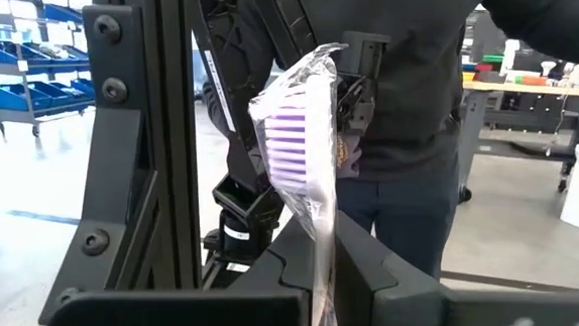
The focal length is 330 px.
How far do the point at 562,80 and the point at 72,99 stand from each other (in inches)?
197.03

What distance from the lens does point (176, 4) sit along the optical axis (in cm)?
13.2

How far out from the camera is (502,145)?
9.820ft

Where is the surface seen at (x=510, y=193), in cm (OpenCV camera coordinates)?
(200.9, 27.5, 296.0)

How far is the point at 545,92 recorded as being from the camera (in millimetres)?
2411

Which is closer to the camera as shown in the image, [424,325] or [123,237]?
[424,325]

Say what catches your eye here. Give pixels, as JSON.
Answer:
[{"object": "person", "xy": [420, 107]}]

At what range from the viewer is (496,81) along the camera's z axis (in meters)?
2.47

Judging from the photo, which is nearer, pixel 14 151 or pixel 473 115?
pixel 473 115

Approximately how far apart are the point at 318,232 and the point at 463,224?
2666mm

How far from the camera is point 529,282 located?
1822 millimetres

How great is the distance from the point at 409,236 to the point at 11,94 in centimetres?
436.5

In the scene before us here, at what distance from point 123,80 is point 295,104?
7.2cm

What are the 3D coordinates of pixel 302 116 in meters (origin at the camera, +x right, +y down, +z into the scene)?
(0.003, -0.012, 0.083)

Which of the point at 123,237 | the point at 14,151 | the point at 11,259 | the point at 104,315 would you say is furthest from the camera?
the point at 14,151

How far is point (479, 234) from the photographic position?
7.440 ft

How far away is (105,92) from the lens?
0.388 feet

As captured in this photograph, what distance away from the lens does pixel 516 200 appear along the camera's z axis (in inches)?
111.31
